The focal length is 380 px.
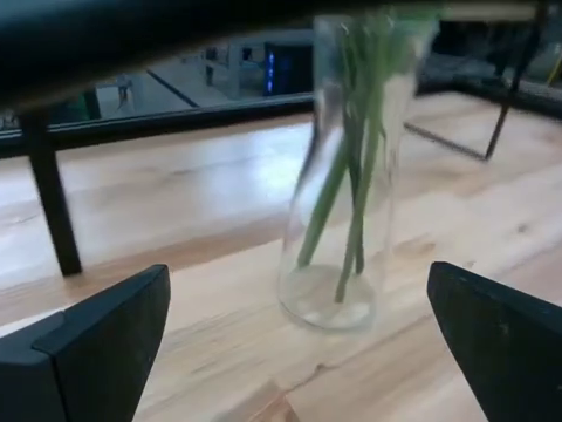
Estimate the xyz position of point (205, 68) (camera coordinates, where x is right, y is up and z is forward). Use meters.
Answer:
(-0.717, 1.346, 3.576)

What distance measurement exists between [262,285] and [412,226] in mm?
137

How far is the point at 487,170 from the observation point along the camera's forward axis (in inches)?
15.91

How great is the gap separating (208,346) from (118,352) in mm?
119

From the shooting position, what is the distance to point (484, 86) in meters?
0.640

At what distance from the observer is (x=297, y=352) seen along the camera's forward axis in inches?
7.49

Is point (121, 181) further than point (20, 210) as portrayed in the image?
Yes

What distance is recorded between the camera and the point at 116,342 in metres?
0.075

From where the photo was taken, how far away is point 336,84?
152 millimetres

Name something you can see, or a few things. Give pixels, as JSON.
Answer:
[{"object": "clear glass vase", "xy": [342, 176]}]

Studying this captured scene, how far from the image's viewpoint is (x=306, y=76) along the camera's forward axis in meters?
3.321

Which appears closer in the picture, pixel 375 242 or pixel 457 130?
pixel 375 242

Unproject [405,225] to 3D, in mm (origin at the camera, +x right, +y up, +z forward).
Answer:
(97, -11, 298)

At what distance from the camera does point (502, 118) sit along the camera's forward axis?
0.400 metres

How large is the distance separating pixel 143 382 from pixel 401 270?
0.651 feet

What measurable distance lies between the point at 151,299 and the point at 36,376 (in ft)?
0.127

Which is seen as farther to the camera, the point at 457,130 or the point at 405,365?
the point at 457,130

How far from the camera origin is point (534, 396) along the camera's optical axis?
0.072 meters
